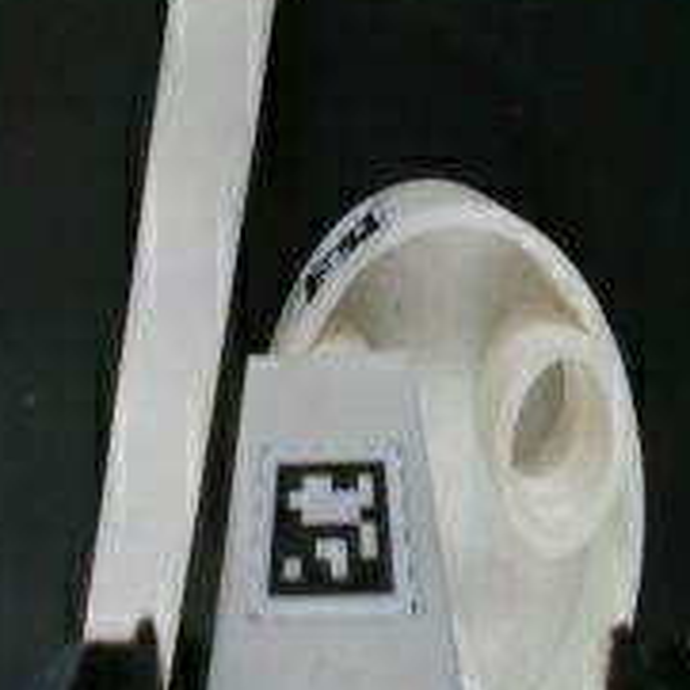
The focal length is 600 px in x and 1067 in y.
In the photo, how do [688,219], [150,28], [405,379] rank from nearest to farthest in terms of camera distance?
[405,379] → [150,28] → [688,219]

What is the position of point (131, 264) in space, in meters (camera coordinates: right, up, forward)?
(-0.057, 0.012, 0.161)

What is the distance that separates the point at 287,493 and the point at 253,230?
6.8 cm

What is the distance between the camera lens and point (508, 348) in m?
0.163

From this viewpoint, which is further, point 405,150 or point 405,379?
point 405,150

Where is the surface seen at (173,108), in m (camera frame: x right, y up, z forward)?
(-0.036, 0.028, 0.128)

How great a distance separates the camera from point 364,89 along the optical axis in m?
0.161

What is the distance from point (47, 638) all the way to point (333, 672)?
0.124 m

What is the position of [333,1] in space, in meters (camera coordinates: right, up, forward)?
(-0.003, 0.050, 0.157)

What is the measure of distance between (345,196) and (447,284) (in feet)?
0.106

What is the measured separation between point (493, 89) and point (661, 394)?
0.245ft

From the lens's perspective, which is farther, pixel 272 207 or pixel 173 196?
pixel 272 207

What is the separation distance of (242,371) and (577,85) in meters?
0.103

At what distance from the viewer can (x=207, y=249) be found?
0.133 metres

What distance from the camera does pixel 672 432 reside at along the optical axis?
7.25 inches

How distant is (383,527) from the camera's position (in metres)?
0.101

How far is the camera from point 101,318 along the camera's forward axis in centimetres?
16.2

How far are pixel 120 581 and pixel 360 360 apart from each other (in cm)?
6.6

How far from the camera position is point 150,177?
12.9 centimetres

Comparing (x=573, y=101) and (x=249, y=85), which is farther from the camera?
(x=573, y=101)

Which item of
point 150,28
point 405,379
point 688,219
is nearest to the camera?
point 405,379

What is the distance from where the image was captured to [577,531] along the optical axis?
158 millimetres

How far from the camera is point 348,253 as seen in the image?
14.3 centimetres
